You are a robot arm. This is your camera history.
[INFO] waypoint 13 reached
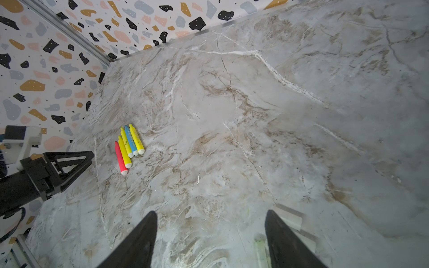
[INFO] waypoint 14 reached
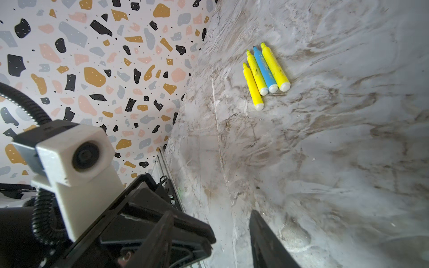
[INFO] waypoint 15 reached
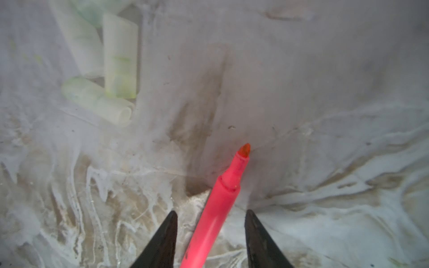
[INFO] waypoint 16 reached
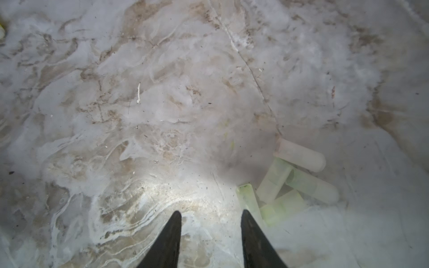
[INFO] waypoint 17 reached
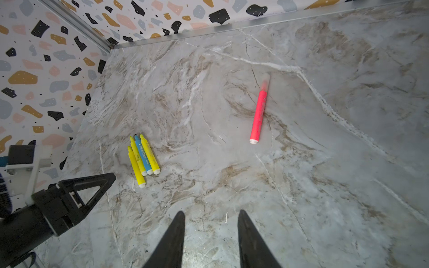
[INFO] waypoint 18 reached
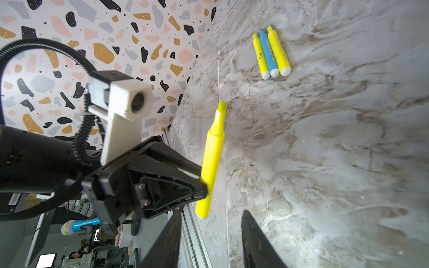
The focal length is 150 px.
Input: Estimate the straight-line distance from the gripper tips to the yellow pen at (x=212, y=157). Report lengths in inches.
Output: 2
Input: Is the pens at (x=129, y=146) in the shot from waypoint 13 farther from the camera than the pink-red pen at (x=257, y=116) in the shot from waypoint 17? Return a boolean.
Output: True
